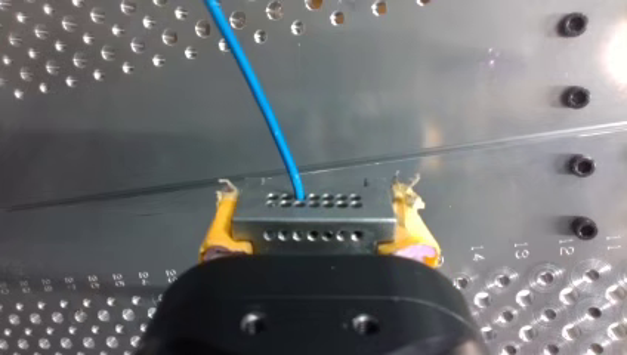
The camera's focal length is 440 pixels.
**Question:** Which one's further back, the spot at (73, 320) or the spot at (144, 136)?
**Answer:** the spot at (73, 320)

**Question:** How far is the spot at (52, 240) from me, looking through this camera? Roughly is fine.
**Answer:** 29 cm

**Question:** Let me know the depth of the spot at (65, 290). Roughly is fine.
**Answer:** 30 cm

**Question:** Which is closer: the spot at (598, 76), the spot at (34, 296)?
**Answer:** the spot at (598, 76)

**Question:** Please give distance of the spot at (73, 320) from the spot at (65, 290). Roughly is fine.
**Answer:** 2 cm

